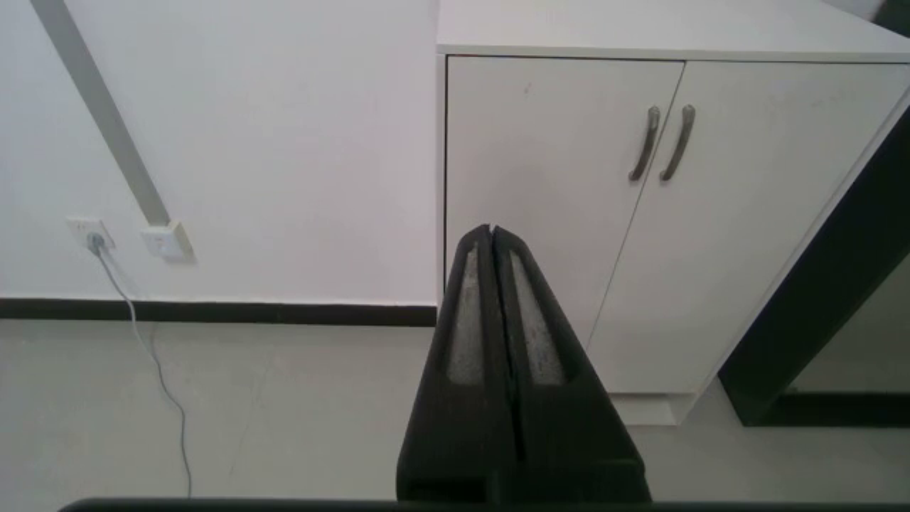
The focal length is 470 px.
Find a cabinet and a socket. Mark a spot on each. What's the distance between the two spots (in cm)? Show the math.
Cabinet: at (569, 185), depth: about 60.3 cm
Socket: at (90, 235), depth: about 103.5 cm
Difference in the image plane: about 95.1 cm
Depth difference = 103.5 - 60.3 = 43.2 cm
Straight-line distance = sqrt(difference in the image plane^2 + depth difference^2) = sqrt(95.1^2 + 43.2^2) = 104.5 cm
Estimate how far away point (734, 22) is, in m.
0.56
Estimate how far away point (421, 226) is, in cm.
102.5
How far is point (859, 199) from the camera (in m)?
0.75
